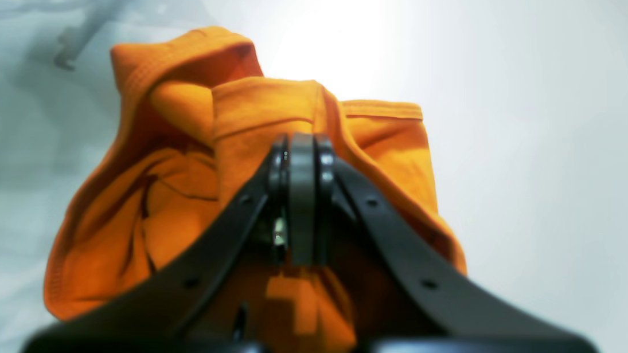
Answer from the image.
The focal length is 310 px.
Input: Find which of the surface at x=260, y=46 and the surface at x=375, y=237 lies farther from the camera.
Output: the surface at x=260, y=46
Input: How much distance lies between the surface at x=430, y=124 and the surface at x=510, y=226, point to point?
Output: about 93 mm
Input: What's the depth to the surface at x=61, y=40?
Output: about 236 mm
Input: From this vantage point, how far off is the surface at x=599, y=260?
Output: about 229 mm
Input: how far away is the surface at x=430, y=124 from the camera in this shot
Output: about 250 mm
Input: Say the depth of the surface at x=308, y=35.
Output: about 266 mm
